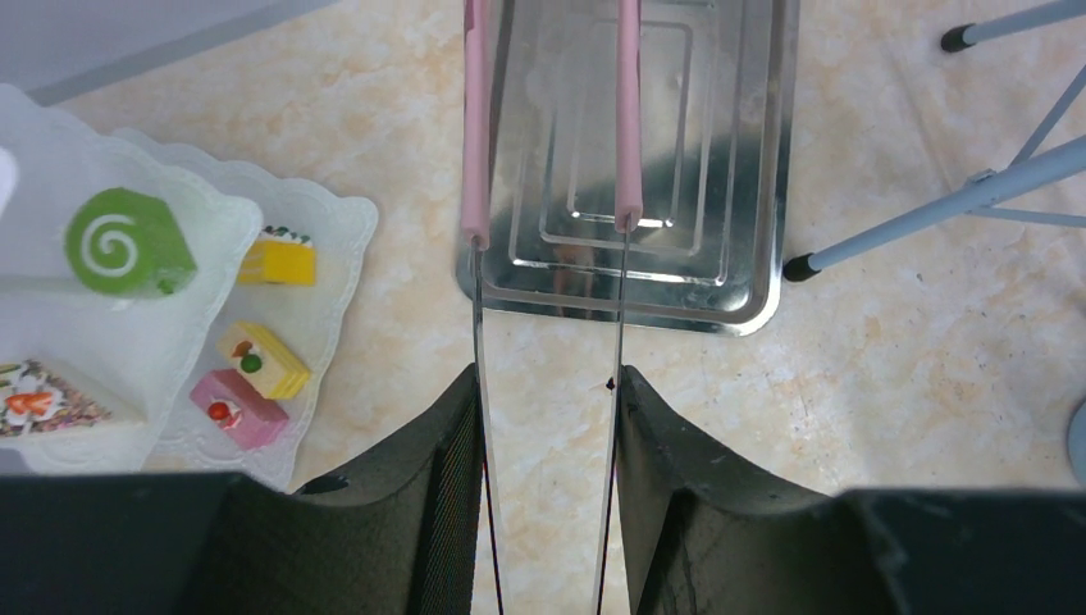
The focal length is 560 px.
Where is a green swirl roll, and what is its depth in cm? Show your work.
Pixel: (126, 249)
Edge pixels: (98, 193), (150, 296)
Size in the image = √((150 − 98)² + (296 − 193)²) = 115 px
True size ≈ 6.1 cm
Depth = focal length × true size / size in the image = 560 × 6.1 / 115 = 29.7 cm
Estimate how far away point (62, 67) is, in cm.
48.6
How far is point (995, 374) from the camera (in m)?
0.431
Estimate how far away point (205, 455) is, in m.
0.438
